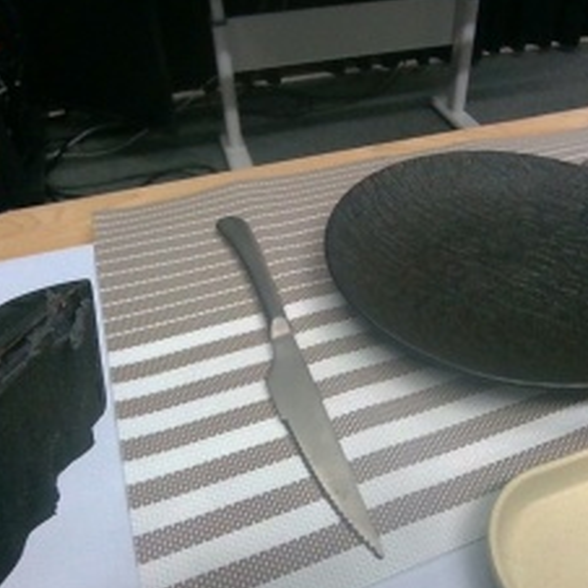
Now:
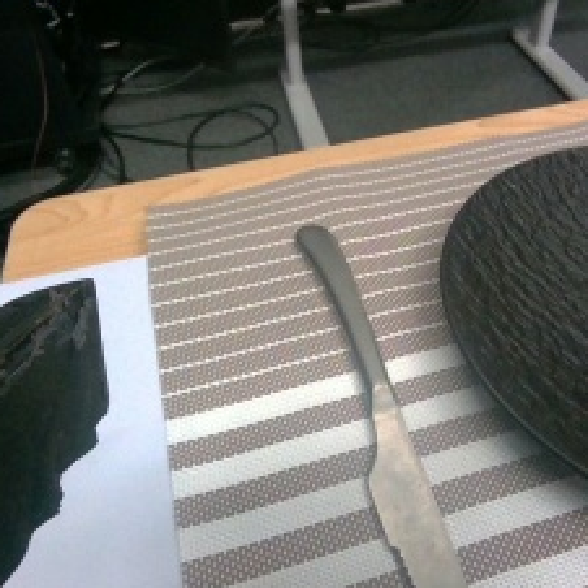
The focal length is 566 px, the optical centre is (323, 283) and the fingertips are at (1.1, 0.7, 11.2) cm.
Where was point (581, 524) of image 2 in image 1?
[430, 396]
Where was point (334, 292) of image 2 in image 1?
[246, 262]
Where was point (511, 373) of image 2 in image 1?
[378, 303]
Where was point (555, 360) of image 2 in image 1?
[411, 293]
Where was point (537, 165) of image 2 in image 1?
[405, 166]
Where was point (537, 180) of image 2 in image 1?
[404, 177]
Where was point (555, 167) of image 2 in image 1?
[419, 168]
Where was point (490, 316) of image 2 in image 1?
[363, 267]
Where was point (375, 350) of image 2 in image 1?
[275, 297]
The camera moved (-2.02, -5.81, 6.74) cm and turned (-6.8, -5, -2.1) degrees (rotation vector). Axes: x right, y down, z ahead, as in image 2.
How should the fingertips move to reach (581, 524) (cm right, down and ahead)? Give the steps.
Same point in image 1: (430, 396)
Lens distortion: small
With the camera's turn undone = (430, 396) rotated by (6.8, 5, 2.1) degrees = (477, 334)
Disparity in y = 334 - 524 = -190 px
Pixels from centre = 334 - 283 = 51 px
Depth = (focal length * move down - pixels from centre * move ahead) / disparity = (566 * (-5.81) - 51 * 6.74) / (-190) = (-3288.46 - 343.74) / (-190) = -3632.2 / (-190) = 19.1 cm
Right of the camera = (x - centre x) * depth / focal length = (581 - 323) * 19.1 / 566 = 8.7 cm
Down from the camera = (y - centre y) * depth / focal length = (524 - 283) * 19.1 / 566 = 8.1 cm
From the fingertips = (right, down, depth) - fingertips = (8.7, 8.1, 19.1) - (1.1, 0.7, 11.2) = (7.6, 7.4, 7.9) cm
Between the fingers? no
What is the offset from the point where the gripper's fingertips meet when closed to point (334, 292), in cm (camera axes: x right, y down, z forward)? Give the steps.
Same point in image 1: (246, 262)
Lens distortion: small
With the camera's turn undone = (246, 262) rotated by (6.8, 5, 2.1) degrees = (297, 193)
Disparity in y = 193 - 292 = -99 px
Pixels from centre = 193 - 283 = -90 px
Depth = (focal length * move down - pixels from centre * move ahead) / disparity = (566 * (-5.81) - (-90) * 6.74) / (-99) = (-3288.46 - (-606.6)) / (-99) = -2681.86 / (-99) = 27.1 cm
Right of the camera = (x - centre x) * depth / focal length = (334 - 323) * 27.1 / 566 = 0.5 cm
Down from the camera = (y - centre y) * depth / focal length = (292 - 283) * 27.1 / 566 = 0.4 cm
From the fingertips = (right, down, depth) - fingertips = (0.5, 0.4, 27.1) - (1.1, 0.7, 11.2) = (-0.6, -0.3, 15.9) cm
Between the fingers? no
